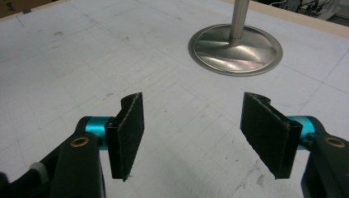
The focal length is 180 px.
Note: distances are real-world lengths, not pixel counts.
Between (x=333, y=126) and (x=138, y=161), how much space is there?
0.204 meters

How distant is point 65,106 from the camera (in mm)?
231

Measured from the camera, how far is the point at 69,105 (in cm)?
23.2

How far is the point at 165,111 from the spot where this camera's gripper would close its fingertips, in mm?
104

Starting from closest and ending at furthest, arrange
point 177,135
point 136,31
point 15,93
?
point 177,135 < point 15,93 < point 136,31

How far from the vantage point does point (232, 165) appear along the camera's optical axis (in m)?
0.167

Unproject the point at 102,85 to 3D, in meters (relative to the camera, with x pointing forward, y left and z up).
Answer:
(0.253, 0.102, 0.019)

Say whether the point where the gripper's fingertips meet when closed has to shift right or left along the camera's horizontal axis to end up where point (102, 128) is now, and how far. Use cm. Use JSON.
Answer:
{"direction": "left", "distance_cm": 3.9}

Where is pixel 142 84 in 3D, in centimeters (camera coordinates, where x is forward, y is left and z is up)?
(24.8, 4.5, 2.0)

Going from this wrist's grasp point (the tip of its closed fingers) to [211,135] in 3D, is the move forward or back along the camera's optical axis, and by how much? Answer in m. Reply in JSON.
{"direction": "forward", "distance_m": 0.077}

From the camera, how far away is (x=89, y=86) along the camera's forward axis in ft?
0.827

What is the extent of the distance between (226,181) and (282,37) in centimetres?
26.8

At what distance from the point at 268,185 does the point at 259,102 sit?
106mm

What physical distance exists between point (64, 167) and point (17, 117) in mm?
237

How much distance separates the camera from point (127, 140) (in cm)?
7.6

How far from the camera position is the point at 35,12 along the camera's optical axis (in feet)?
1.487

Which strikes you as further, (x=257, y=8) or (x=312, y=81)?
(x=257, y=8)

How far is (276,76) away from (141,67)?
0.194 m

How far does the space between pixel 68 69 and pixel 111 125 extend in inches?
10.34

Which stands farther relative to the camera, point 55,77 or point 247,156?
point 55,77

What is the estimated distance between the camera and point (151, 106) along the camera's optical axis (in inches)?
8.72

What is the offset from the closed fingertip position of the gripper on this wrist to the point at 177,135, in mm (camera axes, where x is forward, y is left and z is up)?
(79, 5, -33)

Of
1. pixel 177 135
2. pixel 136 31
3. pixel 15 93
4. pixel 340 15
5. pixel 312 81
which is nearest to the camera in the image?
pixel 177 135

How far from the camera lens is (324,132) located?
0.071 meters

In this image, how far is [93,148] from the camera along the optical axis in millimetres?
62

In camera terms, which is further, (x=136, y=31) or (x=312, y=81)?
(x=136, y=31)

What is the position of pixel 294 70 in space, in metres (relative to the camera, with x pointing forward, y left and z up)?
(0.247, -0.168, 0.039)
